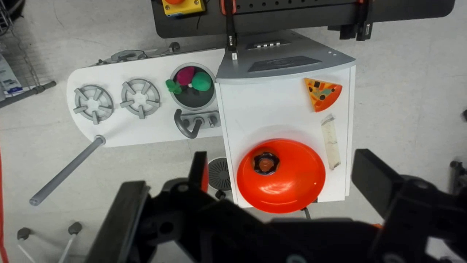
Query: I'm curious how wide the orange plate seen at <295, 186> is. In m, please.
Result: 0.183 metres.
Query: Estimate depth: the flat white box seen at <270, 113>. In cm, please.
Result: 52.7 centimetres.
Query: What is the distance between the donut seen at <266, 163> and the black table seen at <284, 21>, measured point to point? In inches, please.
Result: 11.6 inches.
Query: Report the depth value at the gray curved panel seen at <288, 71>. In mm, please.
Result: 481 millimetres.
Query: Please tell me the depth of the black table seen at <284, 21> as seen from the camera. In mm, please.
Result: 556 millimetres.
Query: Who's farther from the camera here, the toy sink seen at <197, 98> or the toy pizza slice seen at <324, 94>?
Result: The toy sink.
